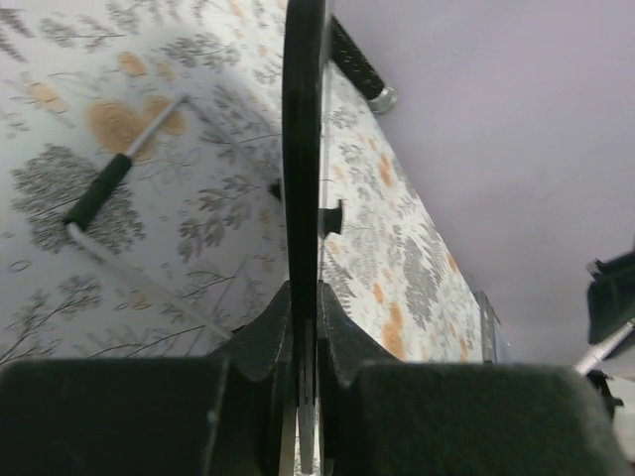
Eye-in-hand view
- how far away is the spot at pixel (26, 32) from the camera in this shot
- 20.1cm
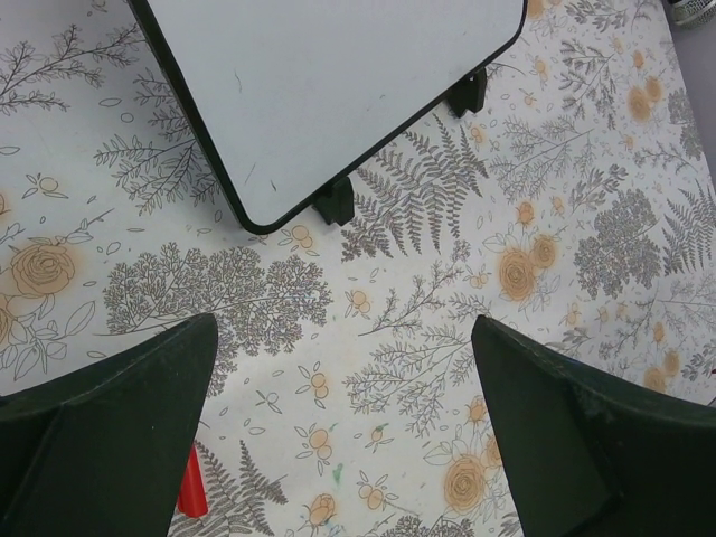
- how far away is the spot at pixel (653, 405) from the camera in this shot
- 7.5cm
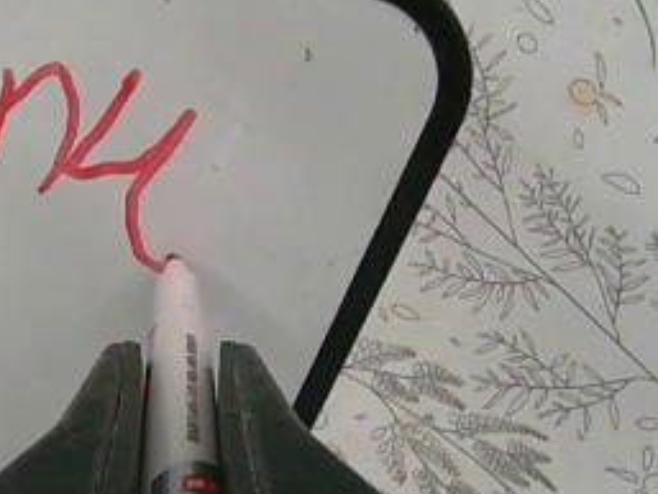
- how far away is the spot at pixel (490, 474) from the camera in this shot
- 29.1cm
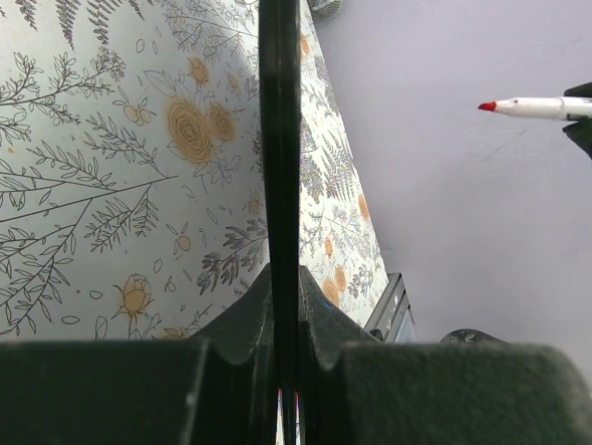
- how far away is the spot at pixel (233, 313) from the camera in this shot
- 9.6cm
